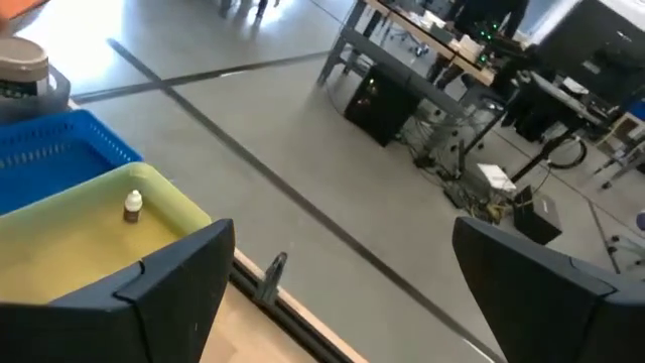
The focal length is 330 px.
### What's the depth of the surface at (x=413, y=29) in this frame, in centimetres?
242.2 cm

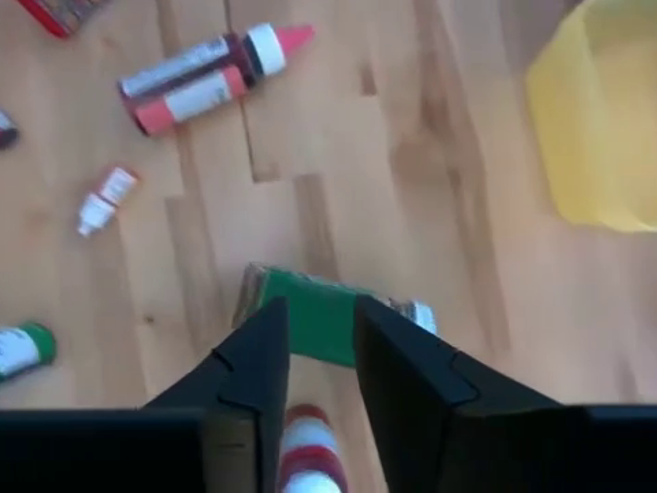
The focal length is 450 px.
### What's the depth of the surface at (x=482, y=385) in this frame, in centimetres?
6.5 cm

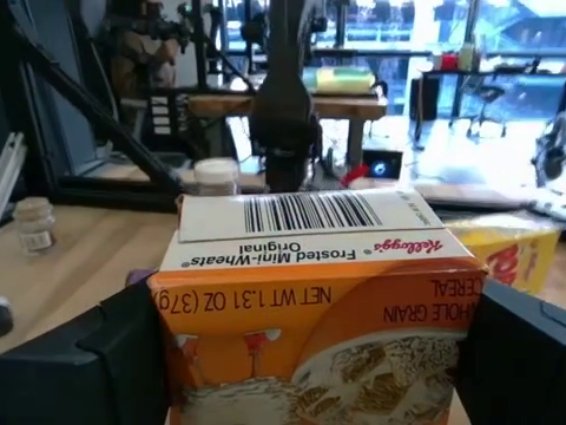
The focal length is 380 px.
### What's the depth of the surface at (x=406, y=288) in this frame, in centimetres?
7.7 cm

